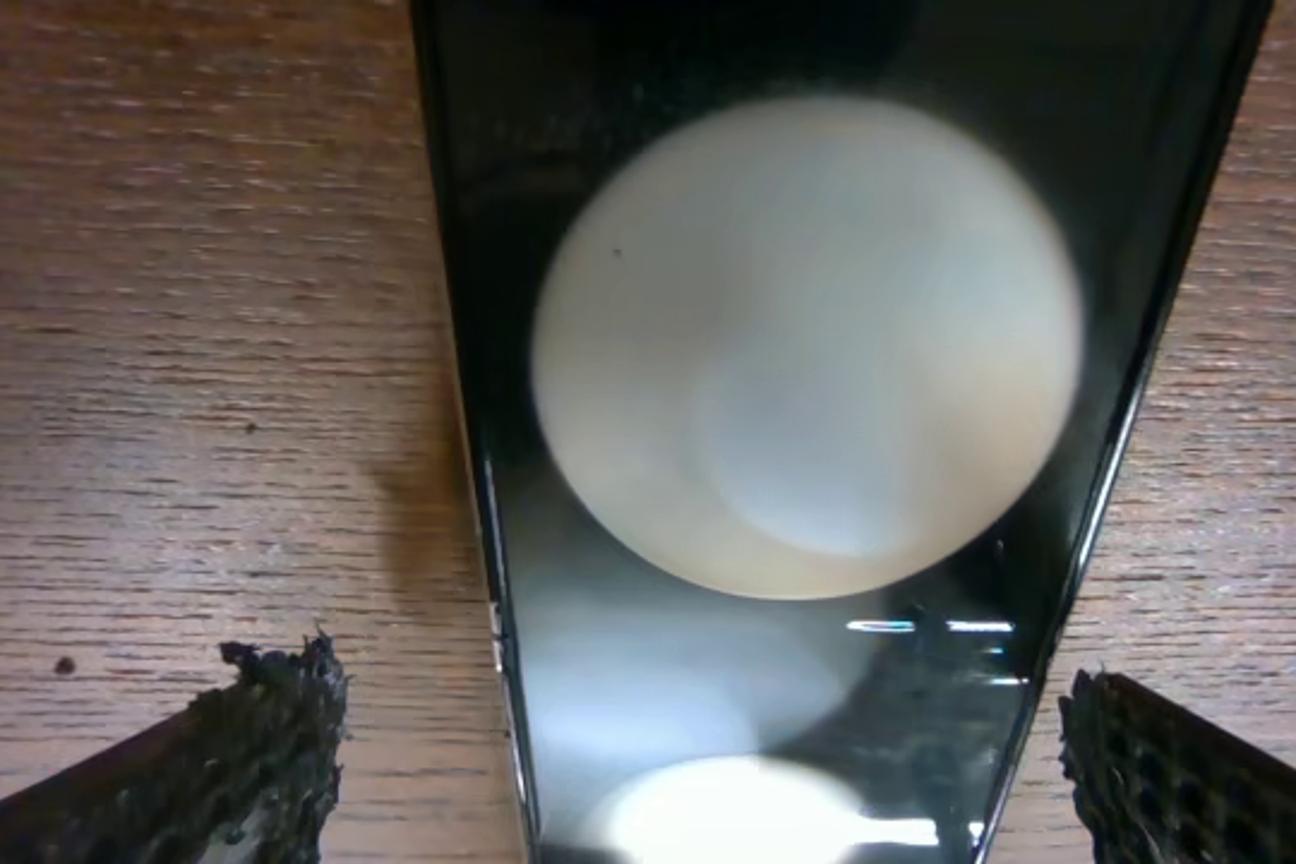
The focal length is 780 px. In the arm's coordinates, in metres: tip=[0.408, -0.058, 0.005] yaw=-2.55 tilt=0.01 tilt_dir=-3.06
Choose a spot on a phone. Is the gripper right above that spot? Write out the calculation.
Phone: pixel (819, 718)
Going straight down, the gripper lands at: (713, 668)
Offset right in the image ≈ 0.014 m
Offset up in the image ≈ -0.009 m
Image right, in the arm's axes = (cos(yaw), sin(yaw)) = (cos(-2.55), sin(-2.55)) = (-0.830, -0.558)
Image up, in the arm's axes = (-sin(yaw), cos(yaw)) = (0.558, -0.830)
Move = offset right × image right + offset up × image up = 0.014 × (-0.830, -0.558) + (-0.009) × (0.558, -0.830) = (-0.017, 0.000) m
Goal = tip + move = (0.408, -0.058) + (-0.017, 0.000) = (0.391, -0.058) m
Distance to move = √((-0.017)² + 0.000²) = 0.017 m
Lined up (within 0.02 m)? 0.017 < 0.02, so yes
